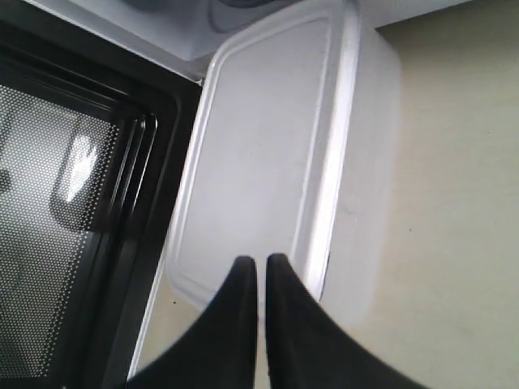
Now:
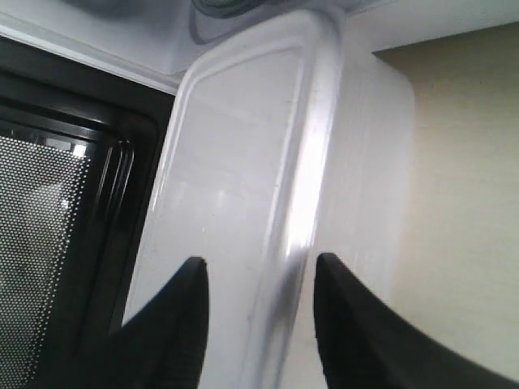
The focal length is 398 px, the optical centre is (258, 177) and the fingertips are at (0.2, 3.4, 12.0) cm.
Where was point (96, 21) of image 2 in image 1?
[137, 13]
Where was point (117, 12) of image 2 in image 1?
[153, 7]
